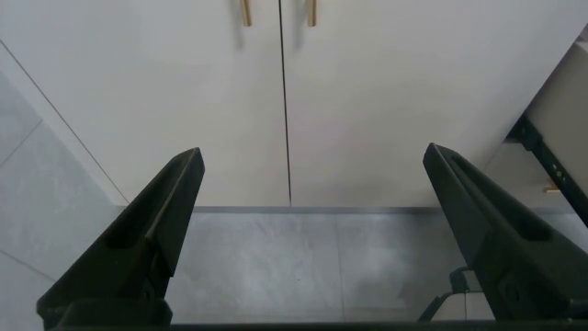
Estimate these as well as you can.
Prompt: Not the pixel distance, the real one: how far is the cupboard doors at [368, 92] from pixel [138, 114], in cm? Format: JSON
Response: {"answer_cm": 36}

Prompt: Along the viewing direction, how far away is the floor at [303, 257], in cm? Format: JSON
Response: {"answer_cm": 72}

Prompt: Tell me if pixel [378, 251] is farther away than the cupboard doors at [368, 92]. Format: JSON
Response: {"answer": true}

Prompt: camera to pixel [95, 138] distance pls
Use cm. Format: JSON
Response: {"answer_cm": 52}

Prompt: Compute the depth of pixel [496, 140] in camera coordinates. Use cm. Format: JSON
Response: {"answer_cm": 52}

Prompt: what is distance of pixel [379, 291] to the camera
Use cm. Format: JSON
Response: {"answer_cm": 67}

